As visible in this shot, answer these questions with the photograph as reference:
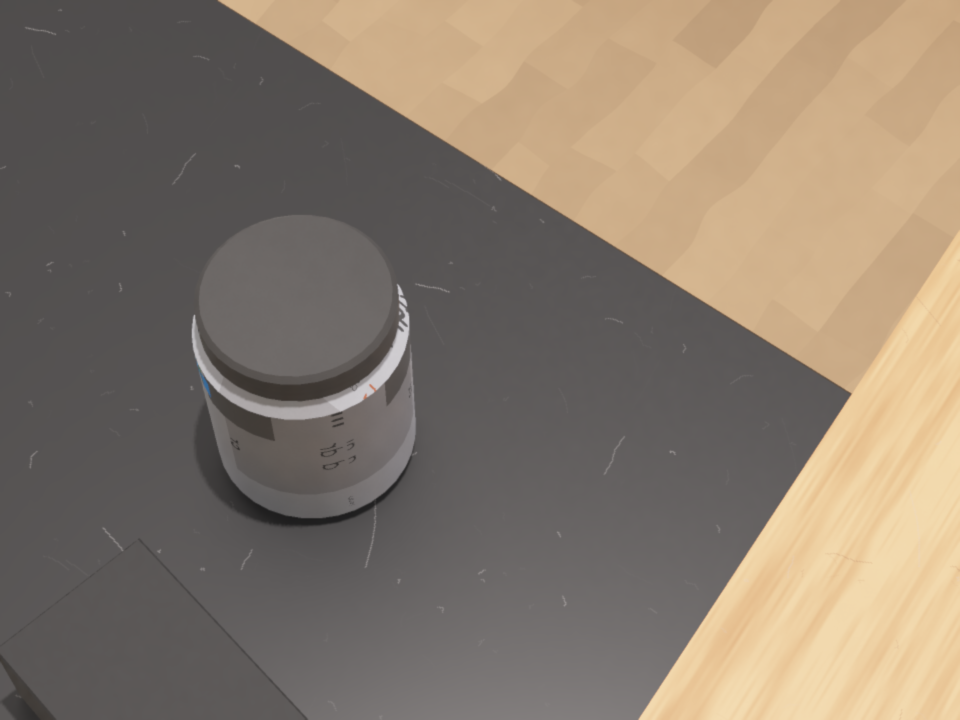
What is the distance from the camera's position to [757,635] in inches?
26.26

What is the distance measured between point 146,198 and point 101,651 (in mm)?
228

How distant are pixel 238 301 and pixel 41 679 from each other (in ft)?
0.471

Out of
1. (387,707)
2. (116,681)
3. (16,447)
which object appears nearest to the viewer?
(116,681)

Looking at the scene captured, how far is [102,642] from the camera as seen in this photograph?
2.038 feet

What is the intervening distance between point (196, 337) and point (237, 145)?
17.2cm

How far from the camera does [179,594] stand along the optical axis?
63.1 cm

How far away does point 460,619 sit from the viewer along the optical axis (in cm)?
67.1

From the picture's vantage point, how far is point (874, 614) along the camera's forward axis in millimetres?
671

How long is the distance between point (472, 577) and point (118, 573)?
13.1cm

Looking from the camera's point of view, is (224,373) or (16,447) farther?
(16,447)

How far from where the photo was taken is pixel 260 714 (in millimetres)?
607

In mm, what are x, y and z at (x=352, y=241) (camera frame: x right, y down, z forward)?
(-45, -41, 639)

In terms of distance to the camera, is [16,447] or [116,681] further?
[16,447]

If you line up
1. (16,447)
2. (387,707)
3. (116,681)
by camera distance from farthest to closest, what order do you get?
(16,447)
(387,707)
(116,681)

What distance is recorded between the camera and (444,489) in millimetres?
700

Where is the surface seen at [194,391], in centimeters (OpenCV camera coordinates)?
(-11.3, 1.2, 72.3)

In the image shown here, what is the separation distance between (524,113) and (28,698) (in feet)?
3.987

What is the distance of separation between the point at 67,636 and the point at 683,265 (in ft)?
3.687

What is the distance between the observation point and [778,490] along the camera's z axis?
2.294 feet

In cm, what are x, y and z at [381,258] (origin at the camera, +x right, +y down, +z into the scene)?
(-3.4, -3.5, 63.5)

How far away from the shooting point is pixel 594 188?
1.729 m

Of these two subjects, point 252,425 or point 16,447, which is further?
point 16,447
